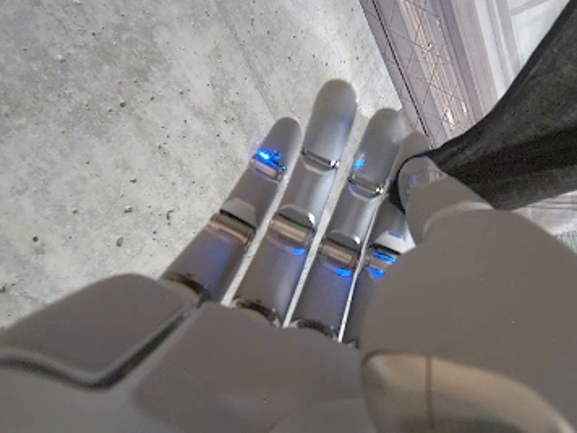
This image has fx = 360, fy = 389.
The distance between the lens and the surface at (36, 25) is 345 mm.
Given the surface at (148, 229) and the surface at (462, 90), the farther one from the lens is the surface at (462, 90).
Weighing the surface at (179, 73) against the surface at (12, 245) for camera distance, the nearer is the surface at (12, 245).
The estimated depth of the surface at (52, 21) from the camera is 355 mm.
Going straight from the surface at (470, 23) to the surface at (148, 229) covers 526 mm.
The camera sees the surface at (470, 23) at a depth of 533 mm.
